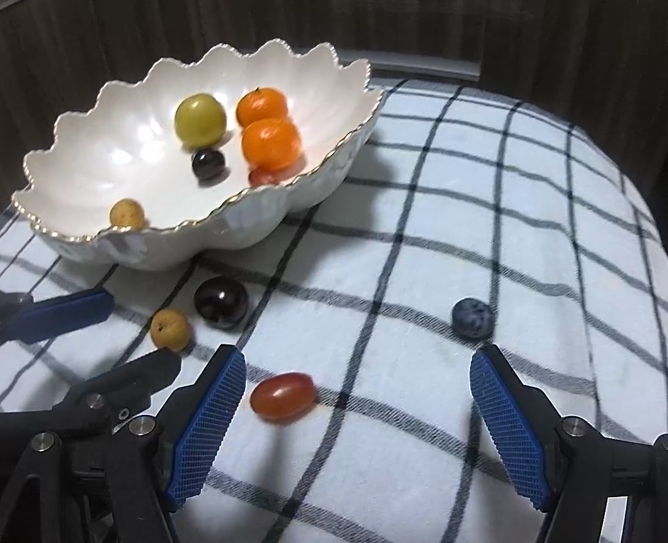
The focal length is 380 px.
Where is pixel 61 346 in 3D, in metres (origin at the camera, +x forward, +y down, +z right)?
(0.189, 0.050, -0.171)

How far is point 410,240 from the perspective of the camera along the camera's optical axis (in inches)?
8.80

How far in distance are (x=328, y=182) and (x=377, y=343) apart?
0.292ft

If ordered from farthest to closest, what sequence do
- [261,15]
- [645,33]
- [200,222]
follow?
[261,15]
[645,33]
[200,222]

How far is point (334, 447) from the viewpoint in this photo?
0.148 metres

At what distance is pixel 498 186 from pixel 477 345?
0.133m

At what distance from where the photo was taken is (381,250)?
0.726 ft

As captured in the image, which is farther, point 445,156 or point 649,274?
point 445,156

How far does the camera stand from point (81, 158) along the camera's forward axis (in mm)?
271

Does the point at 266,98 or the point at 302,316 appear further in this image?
the point at 266,98

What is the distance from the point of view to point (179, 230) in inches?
6.40

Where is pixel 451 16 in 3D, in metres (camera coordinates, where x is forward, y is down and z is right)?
(0.516, -0.432, 0.196)

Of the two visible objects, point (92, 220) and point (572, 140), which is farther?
point (572, 140)

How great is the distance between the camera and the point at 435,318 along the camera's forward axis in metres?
0.184

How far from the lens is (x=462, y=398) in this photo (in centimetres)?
15.4

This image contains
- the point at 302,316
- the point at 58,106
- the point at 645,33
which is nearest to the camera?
the point at 302,316

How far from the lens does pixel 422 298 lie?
0.635 ft

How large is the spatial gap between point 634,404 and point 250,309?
0.204 m

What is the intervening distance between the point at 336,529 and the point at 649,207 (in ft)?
2.630

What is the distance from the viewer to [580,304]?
167mm

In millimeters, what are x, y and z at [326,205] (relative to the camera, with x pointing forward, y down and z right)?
(254, -44, -5)

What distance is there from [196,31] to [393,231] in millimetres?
766

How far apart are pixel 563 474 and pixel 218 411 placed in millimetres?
88
